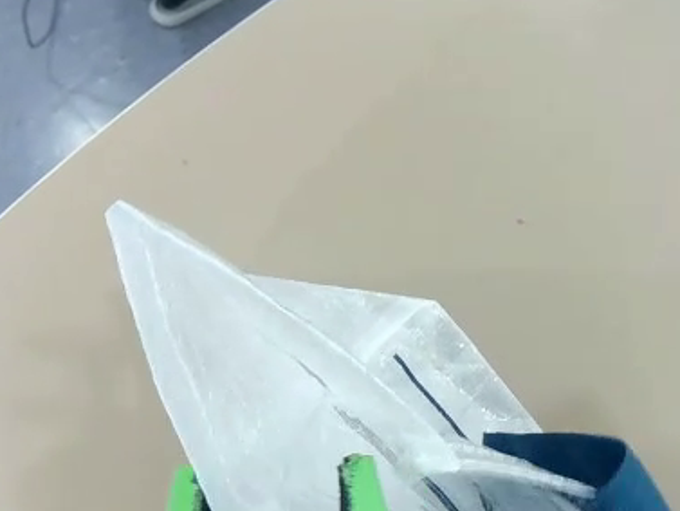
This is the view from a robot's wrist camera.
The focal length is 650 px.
camera-to-point at 235,67 distance: 380 mm
point-to-point distance the point at 242,148–the point at 235,67: 52 mm
the point at 594,44 z-depth: 422 mm
depth of the point at 626,4: 434 mm
the point at 646,206 distance from lens: 408 mm
nearest to cam (the point at 516,213|the point at 74,466): The point at 74,466
depth to the point at 242,148: 373 mm
dist the point at 74,466 to the point at 594,44: 432 mm
